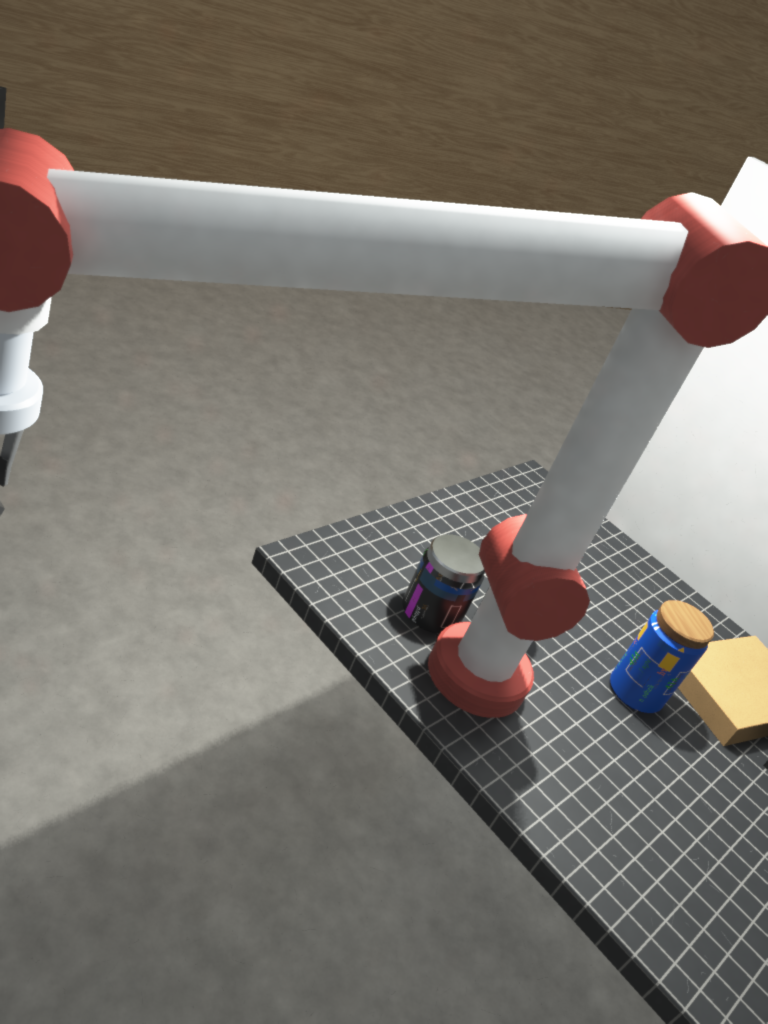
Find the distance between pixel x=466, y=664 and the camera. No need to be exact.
I'd say 976 millimetres.
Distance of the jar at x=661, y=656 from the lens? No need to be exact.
Roughly 1010 millimetres.
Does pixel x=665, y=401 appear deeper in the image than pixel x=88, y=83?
No.
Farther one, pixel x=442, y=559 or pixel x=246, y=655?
Pixel x=246, y=655, I'd say.
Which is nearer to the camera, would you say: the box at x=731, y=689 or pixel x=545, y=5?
The box at x=731, y=689 is in front.
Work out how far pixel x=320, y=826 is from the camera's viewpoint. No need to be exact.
That's 1903 millimetres.
